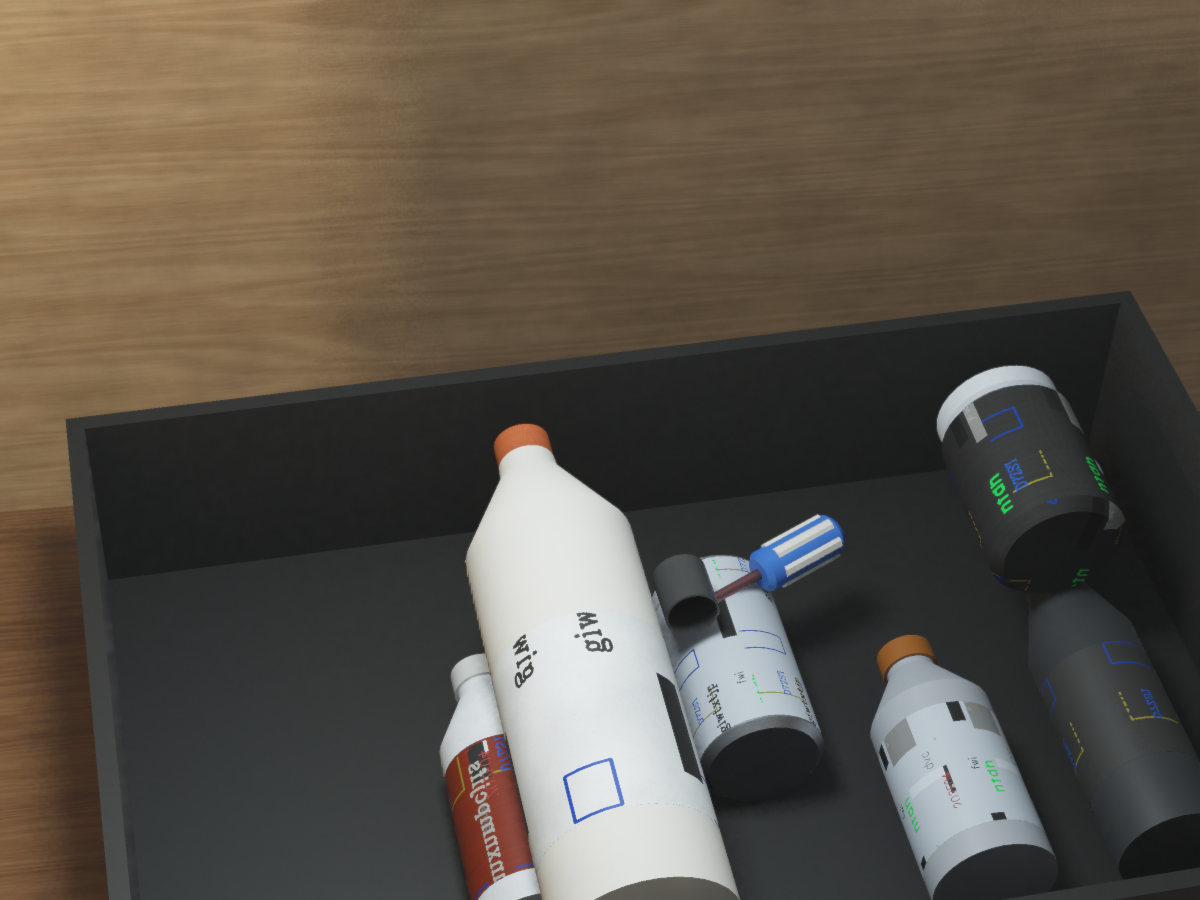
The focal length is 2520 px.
[request] Please compare the point at [50, 476] and the jar at pixel [1028, 480] and say which is nearer to the camera.
[A] the point at [50, 476]
[B] the jar at pixel [1028, 480]
[reply] B
[request] camera to the cap at pixel [685, 594] distance pls
[A] 1.3 meters
[B] 0.8 meters
[C] 2.0 meters
[D] 0.5 meters
[reply] A
[request] Estimate depth: the bottle at pixel [588, 692].
[A] 1.2 meters
[B] 1.9 meters
[reply] A
[request] Now find how far the can at pixel [744, 693] is from the jar at pixel [1028, 480].
[A] 0.2 meters
[B] 0.1 meters
[reply] A
